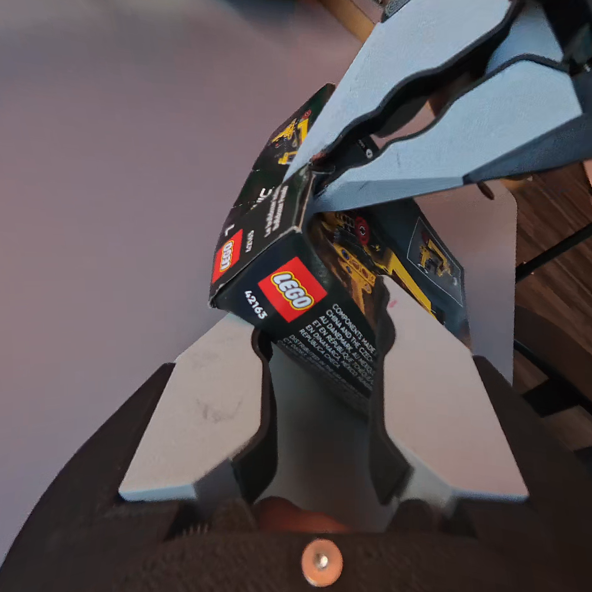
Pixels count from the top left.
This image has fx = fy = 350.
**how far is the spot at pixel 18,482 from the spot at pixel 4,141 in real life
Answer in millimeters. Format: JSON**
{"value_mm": 145}

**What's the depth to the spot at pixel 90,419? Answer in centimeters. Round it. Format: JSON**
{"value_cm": 13}

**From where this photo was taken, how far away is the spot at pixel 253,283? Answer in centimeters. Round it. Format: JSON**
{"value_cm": 10}

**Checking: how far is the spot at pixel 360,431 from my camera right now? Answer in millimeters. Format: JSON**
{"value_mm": 176}

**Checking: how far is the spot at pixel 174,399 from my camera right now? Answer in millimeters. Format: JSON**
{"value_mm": 82}

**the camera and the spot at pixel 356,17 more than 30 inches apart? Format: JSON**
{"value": false}

